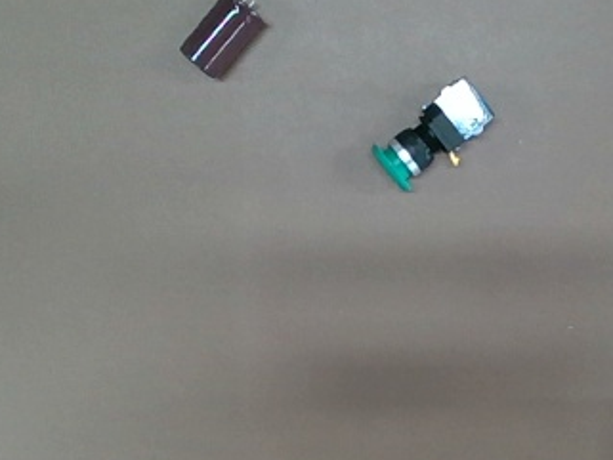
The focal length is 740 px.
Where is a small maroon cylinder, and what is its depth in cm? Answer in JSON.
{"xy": [233, 23], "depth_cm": 47.1}
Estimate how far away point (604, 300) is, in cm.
52.1
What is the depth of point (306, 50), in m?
0.494
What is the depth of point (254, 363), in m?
0.537
